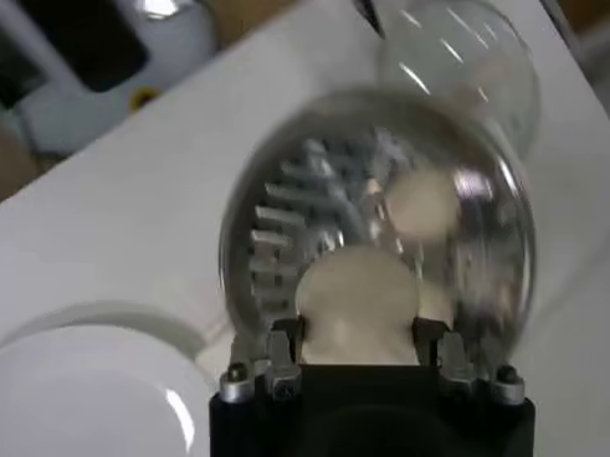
Q: Depth reading at the steamer near 271,235? Reply in plain English.
A: The steamer near 271,235 sits about 0.40 m away.
Q: How distant is the plate near 61,393 from the steamer near 271,235? Reply in plain English.
A: My estimate is 0.31 m.
Q: Quick one: depth of the plate near 61,393? Reply in plain English.
A: It's 0.48 m away.
Q: I want to know how far the spot at 40,21 is from the camera. Reply in plain English.
A: 0.93 m or so.
Q: If I'm looking through this camera, how far away is the spot at 264,83? Reply in plain English.
A: 0.56 m from the camera.
Q: What's the camera depth reading for the spot at 577,188? Reply in plain English.
A: Roughly 0.67 m.
Q: Which is the far one, the spot at 203,98 or the spot at 81,47? Reply in plain English.
A: Probably the spot at 81,47.
